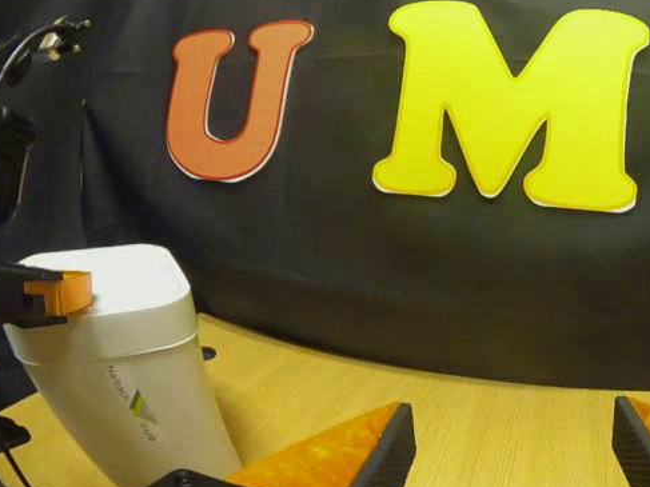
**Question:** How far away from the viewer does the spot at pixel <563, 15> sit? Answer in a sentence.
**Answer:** Relative to the camera, the spot at pixel <563, 15> sits at a depth of 423 millimeters.

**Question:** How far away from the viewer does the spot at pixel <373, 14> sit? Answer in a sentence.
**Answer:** Relative to the camera, the spot at pixel <373, 14> sits at a depth of 562 millimeters.

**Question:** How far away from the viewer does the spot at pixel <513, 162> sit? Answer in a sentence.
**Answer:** Relative to the camera, the spot at pixel <513, 162> sits at a depth of 497 millimeters.

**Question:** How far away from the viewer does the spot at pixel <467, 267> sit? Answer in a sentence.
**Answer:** Relative to the camera, the spot at pixel <467, 267> sits at a depth of 569 millimeters.

